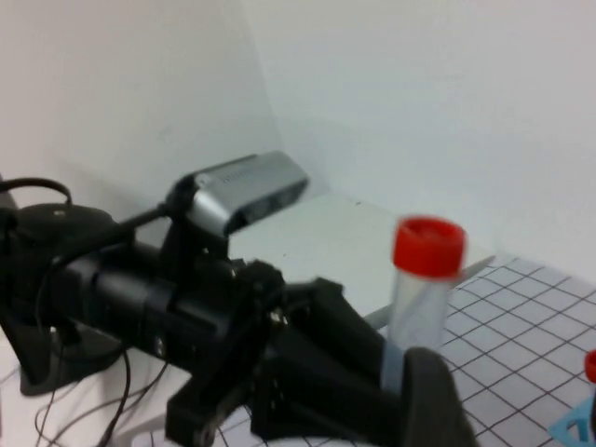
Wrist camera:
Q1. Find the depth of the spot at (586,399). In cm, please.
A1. ~55.0 centimeters

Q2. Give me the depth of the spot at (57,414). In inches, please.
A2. ~30.6 inches

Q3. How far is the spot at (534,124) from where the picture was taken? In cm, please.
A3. ~67.5 centimeters

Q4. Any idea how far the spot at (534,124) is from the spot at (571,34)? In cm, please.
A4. ~12.1 centimeters

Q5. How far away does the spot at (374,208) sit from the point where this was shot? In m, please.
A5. ~1.137 meters

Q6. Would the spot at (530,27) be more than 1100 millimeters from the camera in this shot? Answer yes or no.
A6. No

